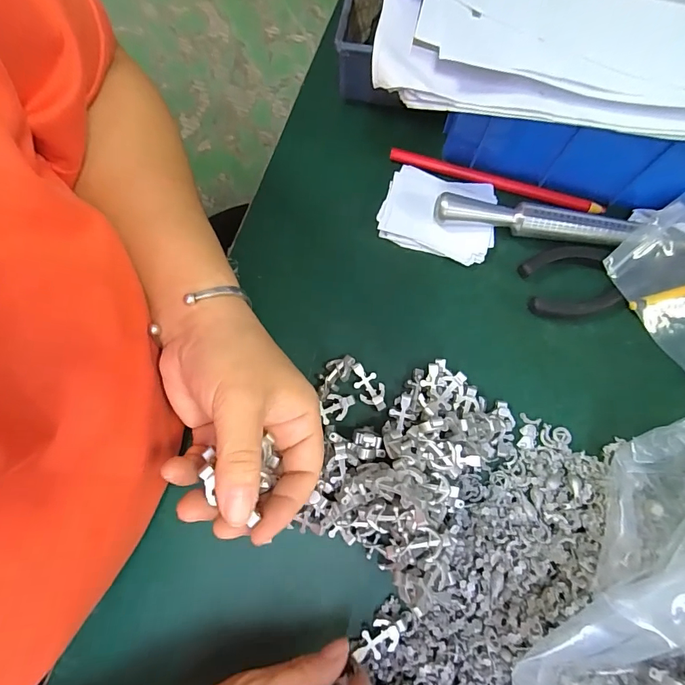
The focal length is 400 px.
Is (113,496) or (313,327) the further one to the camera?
(313,327)

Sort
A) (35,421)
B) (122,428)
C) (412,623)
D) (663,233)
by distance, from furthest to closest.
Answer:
(663,233) > (412,623) > (122,428) > (35,421)

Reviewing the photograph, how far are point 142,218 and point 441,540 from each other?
0.792 feet

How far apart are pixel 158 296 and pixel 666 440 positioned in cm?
28.7

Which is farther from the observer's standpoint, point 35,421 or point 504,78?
point 504,78

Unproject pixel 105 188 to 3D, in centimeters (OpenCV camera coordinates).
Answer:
(-12.7, -8.3, 21.7)

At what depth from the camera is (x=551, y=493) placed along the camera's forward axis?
25.9 centimetres

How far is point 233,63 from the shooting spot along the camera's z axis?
1.34m

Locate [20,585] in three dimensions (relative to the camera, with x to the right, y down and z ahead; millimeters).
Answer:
(-135, 102, 169)

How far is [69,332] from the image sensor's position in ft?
0.56

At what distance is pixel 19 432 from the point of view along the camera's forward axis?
0.526ft

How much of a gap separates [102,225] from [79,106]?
0.06 meters

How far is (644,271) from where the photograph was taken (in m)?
0.28

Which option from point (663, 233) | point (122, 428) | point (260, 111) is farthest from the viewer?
point (260, 111)

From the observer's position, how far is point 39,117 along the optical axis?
0.591 ft

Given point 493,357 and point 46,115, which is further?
point 493,357

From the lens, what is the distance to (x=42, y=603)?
0.585 feet

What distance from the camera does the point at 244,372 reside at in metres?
0.19

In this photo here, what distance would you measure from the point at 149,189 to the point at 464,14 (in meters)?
0.20

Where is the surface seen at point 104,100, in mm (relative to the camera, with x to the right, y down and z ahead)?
(-132, -134, 224)

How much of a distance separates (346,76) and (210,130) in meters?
1.11

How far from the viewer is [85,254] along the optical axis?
0.18 metres

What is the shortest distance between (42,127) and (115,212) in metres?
0.04
